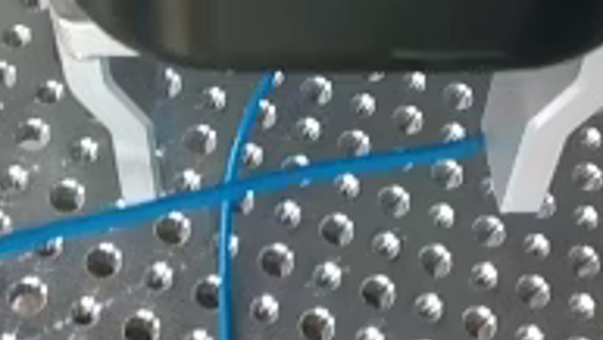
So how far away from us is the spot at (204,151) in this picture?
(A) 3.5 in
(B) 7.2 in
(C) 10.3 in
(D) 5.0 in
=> C
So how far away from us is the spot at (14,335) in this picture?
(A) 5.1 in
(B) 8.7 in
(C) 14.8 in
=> B
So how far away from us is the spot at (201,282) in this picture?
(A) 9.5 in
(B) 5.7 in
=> A
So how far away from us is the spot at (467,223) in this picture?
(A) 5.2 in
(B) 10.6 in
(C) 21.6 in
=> B
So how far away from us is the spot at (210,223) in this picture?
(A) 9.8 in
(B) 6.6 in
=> A
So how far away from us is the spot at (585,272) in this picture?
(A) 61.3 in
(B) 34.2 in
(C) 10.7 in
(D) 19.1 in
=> C
